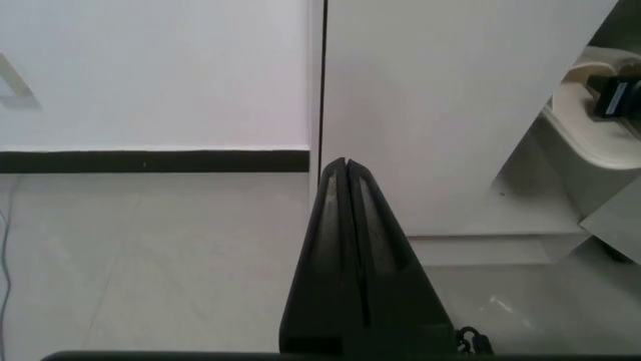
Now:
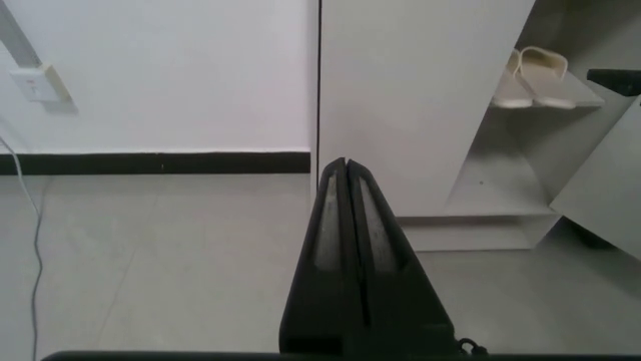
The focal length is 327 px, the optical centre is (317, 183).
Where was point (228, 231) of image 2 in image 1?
[218, 241]
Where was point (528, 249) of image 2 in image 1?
[550, 264]
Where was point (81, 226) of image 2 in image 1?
[54, 234]
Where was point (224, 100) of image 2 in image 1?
[211, 94]
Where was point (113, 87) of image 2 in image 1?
[79, 78]
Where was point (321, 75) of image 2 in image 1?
[324, 89]
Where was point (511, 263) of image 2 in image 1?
[530, 280]
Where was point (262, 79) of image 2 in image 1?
[254, 70]
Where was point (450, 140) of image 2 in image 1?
[480, 162]
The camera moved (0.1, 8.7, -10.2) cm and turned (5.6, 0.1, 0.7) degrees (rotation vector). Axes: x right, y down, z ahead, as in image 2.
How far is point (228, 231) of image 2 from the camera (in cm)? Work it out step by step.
Same point in image 1: (218, 241)
Lens distortion: small
Corrected for the turn = (218, 241) rotated by (-5.6, -0.1, -0.7) degrees = (216, 276)
Disparity in y = 276 − 231 = 45 px
Pixels from centre = 276 − 183 = 93 px
Depth = (focal length × move down − pixels from centre × move ahead) ÷ disparity = (327 × 8.7 − 93 × (-10.2)) ÷ 45 = (2844.9 − (-948.6)) ÷ 45 = 3793.5 ÷ 45 = 84.3 cm
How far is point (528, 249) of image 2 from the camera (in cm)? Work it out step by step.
Same point in image 1: (550, 264)
Lens distortion: small
Corrected for the turn = (550, 264) rotated by (-5.6, -0.1, -0.7) degrees = (557, 296)
Disparity in y = 296 − 249 = 47 px
Pixels from centre = 296 − 183 = 113 px
Depth = (focal length × move down − pixels from centre × move ahead) ÷ disparity = (327 × 8.7 − 113 × (-10.2)) ÷ 47 = (2844.9 − (-1152.6)) ÷ 47 = 3997.5 ÷ 47 = 85.1 cm
